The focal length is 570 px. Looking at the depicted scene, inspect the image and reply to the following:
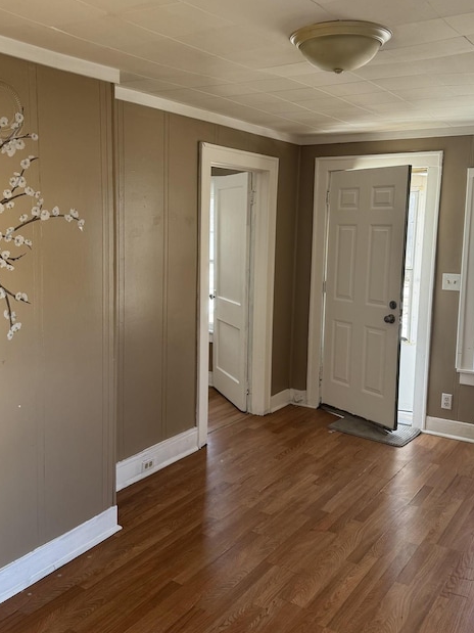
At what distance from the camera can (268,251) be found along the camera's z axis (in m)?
4.68

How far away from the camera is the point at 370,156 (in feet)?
15.1

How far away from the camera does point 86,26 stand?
2.03 meters

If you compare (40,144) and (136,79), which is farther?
(136,79)

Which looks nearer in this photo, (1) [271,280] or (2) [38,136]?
(2) [38,136]

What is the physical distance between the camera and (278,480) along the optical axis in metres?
3.71

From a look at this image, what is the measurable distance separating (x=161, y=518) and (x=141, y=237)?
1611mm

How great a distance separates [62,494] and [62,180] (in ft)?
4.83

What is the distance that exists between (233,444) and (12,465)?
2.03 m

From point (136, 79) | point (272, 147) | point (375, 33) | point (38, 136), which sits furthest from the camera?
point (272, 147)

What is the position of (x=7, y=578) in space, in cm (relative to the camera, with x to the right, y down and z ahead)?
(-99, 113, 252)

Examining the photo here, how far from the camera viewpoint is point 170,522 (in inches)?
125

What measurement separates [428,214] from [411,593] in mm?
2748

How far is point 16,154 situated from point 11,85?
0.28 m

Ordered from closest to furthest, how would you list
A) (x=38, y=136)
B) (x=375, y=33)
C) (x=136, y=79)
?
(x=375, y=33) < (x=38, y=136) < (x=136, y=79)

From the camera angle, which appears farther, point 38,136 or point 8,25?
point 38,136

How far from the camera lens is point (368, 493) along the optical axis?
141 inches

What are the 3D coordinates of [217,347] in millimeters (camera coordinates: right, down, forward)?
(-190, 287, 5415)

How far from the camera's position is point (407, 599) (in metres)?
2.60

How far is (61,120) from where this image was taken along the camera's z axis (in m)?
2.48

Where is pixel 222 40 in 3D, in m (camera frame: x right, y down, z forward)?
(-0.06, -1.07, 2.15)

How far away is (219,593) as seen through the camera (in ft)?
8.55

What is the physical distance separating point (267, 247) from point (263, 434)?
1491 millimetres
